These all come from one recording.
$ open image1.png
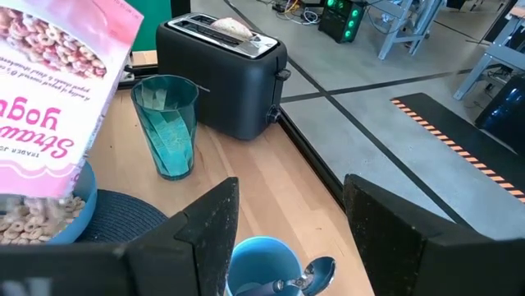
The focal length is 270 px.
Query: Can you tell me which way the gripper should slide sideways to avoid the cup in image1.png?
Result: right
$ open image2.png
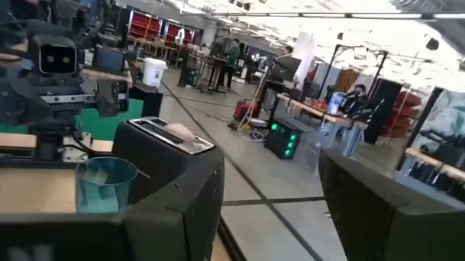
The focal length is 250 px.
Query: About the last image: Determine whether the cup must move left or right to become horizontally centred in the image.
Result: right
